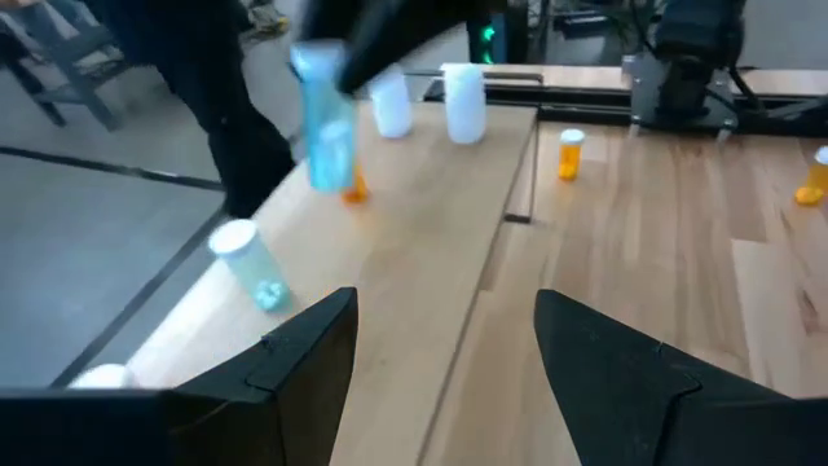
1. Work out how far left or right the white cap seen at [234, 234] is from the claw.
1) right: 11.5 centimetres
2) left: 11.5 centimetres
2
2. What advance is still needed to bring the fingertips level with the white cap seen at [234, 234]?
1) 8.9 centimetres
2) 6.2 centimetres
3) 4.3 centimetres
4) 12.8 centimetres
4
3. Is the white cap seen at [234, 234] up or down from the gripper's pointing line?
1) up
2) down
2
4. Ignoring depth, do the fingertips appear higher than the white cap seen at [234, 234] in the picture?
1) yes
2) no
2
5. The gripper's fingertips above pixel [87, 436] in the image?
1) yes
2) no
1
